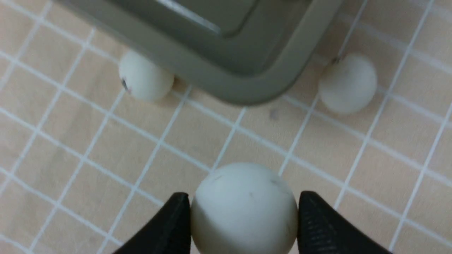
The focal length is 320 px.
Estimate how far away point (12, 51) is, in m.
0.273
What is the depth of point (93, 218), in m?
0.251
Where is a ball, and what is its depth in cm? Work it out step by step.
Position in the image: (148, 81)
Opposite edges: (119, 64), (167, 93)
Span in pixels = √((167 − 119)² + (93 − 64)²) = 56 px
True span ≈ 3.9 cm
Distance from the camera = focal length × true span ÷ span in pixels = 320 × 3.9 ÷ 56 = 22.3 cm
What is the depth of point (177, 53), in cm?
17.0
